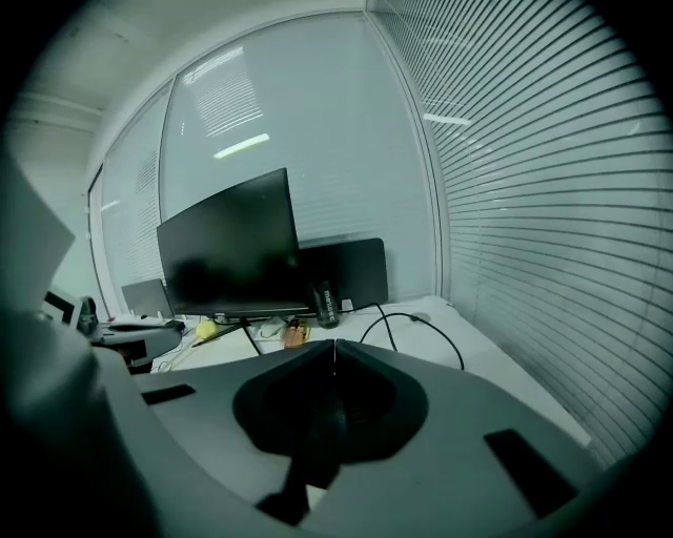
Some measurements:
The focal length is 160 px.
distance pixel (399,305) to pixel (483,244) (centimeters) = 33.6
pixel (464,219) camera distance (centimeters) = 39.9
pixel (322,180) observed depth (centimeters) = 51.1
pixel (483,244) depth from viewpoint (centimeters) = 34.1
how much farther pixel (300,207) is than pixel (227,314) (centimeters) = 12.0
point-to-point distance pixel (322,180)–pixel (227,314) (centimeters) = 54.0
